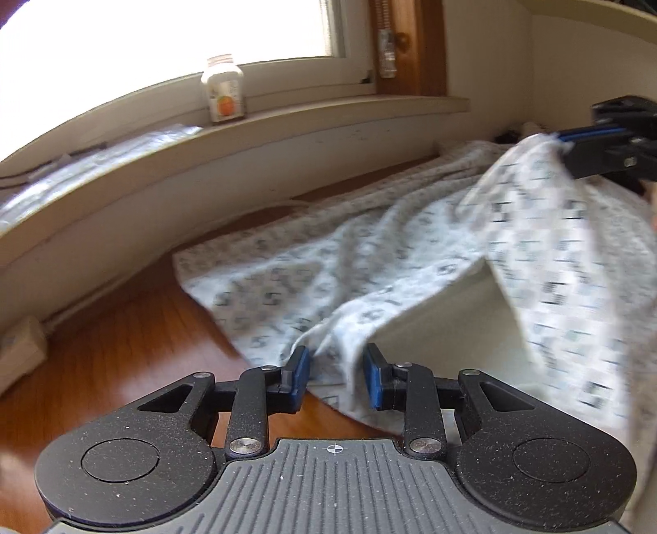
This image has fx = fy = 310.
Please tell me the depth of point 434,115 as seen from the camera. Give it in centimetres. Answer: About 47.6 centimetres.
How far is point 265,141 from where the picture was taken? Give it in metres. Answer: About 0.286 metres.
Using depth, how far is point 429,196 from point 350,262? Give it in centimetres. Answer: About 13.8 centimetres.
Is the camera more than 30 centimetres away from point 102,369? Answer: No.
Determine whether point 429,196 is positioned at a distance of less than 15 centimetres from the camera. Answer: No.
